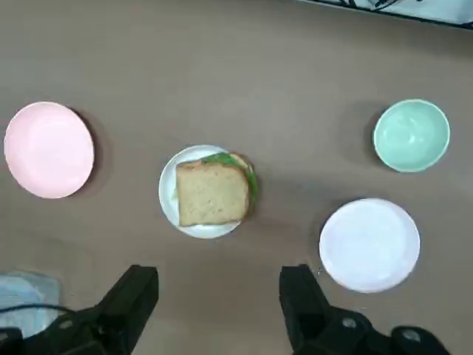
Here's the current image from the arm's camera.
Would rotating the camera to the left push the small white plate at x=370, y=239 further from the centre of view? Yes
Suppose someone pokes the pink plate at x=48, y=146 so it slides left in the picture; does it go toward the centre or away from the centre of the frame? Away from the centre
